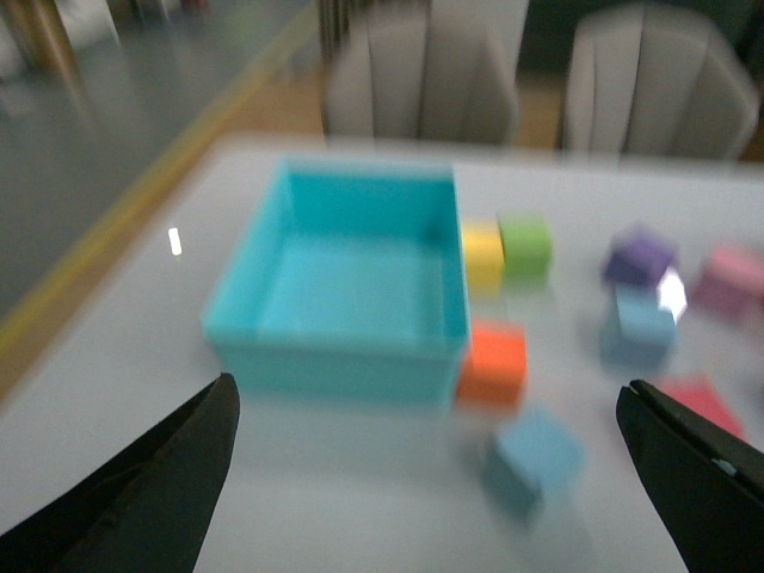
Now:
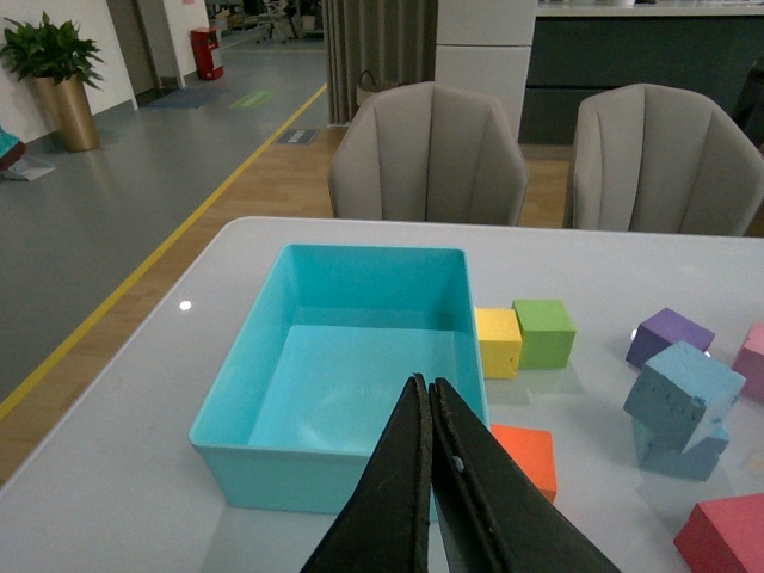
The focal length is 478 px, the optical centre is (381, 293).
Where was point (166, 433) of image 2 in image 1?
[173, 331]
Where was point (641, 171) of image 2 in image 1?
[631, 104]
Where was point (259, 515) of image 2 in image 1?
[262, 396]
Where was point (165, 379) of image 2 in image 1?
[169, 285]
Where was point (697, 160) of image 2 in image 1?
[686, 94]
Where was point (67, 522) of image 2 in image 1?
[89, 401]
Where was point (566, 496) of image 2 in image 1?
[534, 385]
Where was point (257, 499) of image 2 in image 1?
[260, 381]
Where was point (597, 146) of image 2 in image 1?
[589, 77]
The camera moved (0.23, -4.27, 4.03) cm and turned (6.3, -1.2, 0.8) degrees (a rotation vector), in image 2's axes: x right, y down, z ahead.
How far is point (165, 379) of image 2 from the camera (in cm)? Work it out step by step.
Same point in image 1: (169, 285)
Lens distortion: small
With the camera's turn undone = (169, 285) rotated by (-6.3, 1.2, -0.8) degrees = (180, 340)
Parallax in y = 340 − 379 = -39 px
Pixels from centre = 340 − 293 = 47 px
Depth = (focal length × move down − pixels from centre × move ahead) ÷ parallax = (478 × (-4.27) − 47 × 4.03) ÷ (-39) = (-2041.06 − 189.41) ÷ (-39) = -2230.47 ÷ (-39) = 57.2 cm
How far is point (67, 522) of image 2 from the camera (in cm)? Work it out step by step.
Same point in image 1: (89, 401)
Lens distortion: small
With the camera's turn undone = (89, 401) rotated by (-6.3, 1.2, -0.8) degrees = (95, 460)
Parallax in y = 460 − 522 = -62 px
Pixels from centre = 460 − 293 = 167 px
Depth = (focal length × move down − pixels from centre × move ahead) ÷ parallax = (478 × (-4.27) − 167 × 4.03) ÷ (-62) = (-2041.06 − 673.01) ÷ (-62) = -2714.07 ÷ (-62) = 43.8 cm
